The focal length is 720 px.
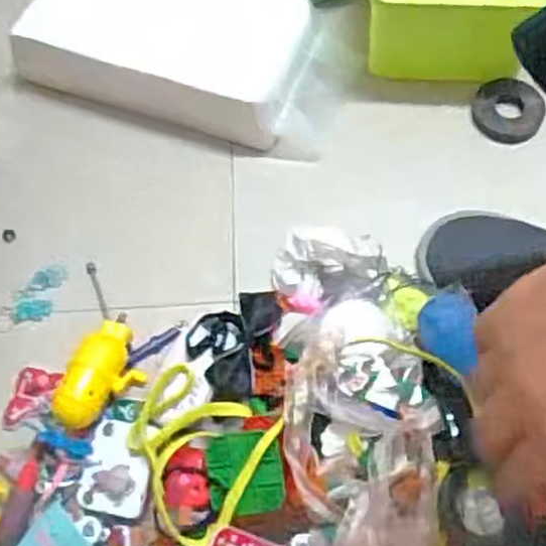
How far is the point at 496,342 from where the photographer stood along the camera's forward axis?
13.92 inches

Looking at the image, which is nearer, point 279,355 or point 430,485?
point 430,485

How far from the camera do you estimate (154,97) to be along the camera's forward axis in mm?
781

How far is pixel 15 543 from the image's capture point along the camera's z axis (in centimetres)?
63.4

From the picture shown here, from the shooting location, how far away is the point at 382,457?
576 mm

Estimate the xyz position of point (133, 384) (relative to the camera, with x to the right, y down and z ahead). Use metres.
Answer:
(-0.130, 0.100, 0.689)

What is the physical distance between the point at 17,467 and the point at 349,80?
529 millimetres

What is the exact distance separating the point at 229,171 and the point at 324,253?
184 mm

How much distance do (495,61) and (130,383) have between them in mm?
508

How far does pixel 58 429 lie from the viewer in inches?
25.56

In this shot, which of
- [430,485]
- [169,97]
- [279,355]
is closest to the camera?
[430,485]

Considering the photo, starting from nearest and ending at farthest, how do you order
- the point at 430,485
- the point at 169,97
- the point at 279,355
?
1. the point at 430,485
2. the point at 279,355
3. the point at 169,97

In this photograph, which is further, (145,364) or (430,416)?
(145,364)

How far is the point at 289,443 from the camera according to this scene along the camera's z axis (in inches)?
23.33

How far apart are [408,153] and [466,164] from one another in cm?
6.4

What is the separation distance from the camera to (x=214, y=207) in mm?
824

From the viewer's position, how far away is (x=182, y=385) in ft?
2.125

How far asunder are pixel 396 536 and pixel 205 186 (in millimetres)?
422

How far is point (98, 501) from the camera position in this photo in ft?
2.072

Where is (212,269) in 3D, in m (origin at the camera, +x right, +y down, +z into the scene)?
(-0.070, -0.007, 0.837)

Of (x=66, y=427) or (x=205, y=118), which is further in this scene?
(x=205, y=118)

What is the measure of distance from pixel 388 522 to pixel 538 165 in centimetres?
40.7

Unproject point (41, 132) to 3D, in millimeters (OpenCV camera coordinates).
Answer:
(-278, -170, 850)
